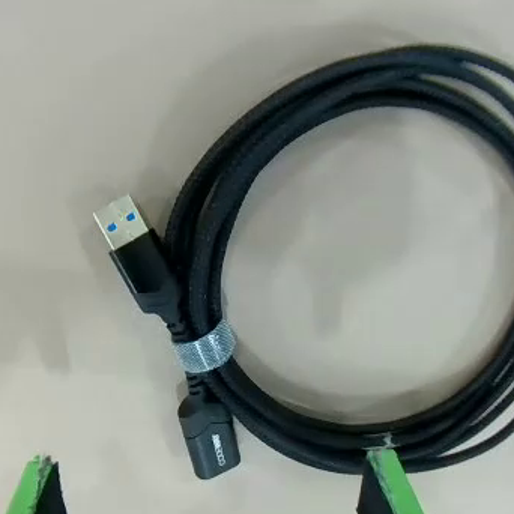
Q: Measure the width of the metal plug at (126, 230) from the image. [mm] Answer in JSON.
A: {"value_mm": 12}
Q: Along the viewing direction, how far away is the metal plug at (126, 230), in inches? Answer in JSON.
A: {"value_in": 5.8}
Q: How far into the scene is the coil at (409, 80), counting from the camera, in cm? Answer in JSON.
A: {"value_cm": 13.6}
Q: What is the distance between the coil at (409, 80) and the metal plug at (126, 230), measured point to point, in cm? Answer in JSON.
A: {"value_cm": 9.1}
